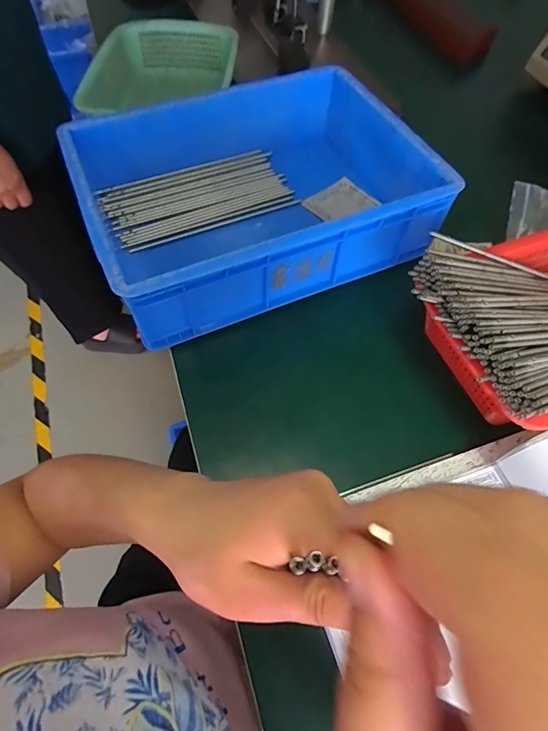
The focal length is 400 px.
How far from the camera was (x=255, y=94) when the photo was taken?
0.56 m

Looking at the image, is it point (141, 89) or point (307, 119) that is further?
point (141, 89)

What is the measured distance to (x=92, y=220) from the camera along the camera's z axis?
1.365ft

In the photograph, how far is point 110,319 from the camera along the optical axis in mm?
1352

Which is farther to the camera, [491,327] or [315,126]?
[315,126]

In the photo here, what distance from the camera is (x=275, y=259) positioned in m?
0.44

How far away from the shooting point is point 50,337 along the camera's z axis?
126.8 cm

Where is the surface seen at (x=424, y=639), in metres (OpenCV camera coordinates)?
(0.029, 0.053, 0.078)

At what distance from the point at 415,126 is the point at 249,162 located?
1.612ft

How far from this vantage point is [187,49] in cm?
70.9

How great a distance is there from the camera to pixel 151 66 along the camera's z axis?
72.1 cm

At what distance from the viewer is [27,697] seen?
197 millimetres

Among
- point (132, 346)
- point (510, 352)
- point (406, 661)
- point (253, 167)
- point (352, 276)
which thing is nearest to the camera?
point (406, 661)

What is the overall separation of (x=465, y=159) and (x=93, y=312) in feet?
3.68

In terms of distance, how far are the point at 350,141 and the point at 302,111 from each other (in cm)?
8.5

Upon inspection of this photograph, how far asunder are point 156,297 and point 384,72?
115.8cm

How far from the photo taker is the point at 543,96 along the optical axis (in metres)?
0.78

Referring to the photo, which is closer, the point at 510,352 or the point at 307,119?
the point at 510,352

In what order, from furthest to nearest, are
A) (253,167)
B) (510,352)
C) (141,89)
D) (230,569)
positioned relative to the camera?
(141,89) → (253,167) → (510,352) → (230,569)

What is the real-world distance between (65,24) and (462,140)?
4.454ft

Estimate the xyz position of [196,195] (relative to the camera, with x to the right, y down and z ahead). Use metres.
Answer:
(-0.113, -0.248, 0.590)

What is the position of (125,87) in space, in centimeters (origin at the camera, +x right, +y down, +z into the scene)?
(-25.0, -46.7, 68.0)

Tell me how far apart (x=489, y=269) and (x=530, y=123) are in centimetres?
61.6
